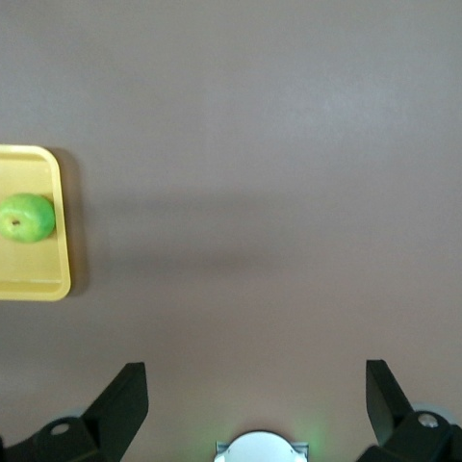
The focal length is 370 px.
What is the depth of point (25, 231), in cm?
59.1
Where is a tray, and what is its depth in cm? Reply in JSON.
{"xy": [10, 273], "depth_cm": 66.9}
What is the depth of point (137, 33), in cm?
57.8
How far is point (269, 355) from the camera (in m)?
0.71
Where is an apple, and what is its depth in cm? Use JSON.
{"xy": [25, 218], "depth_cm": 58.4}
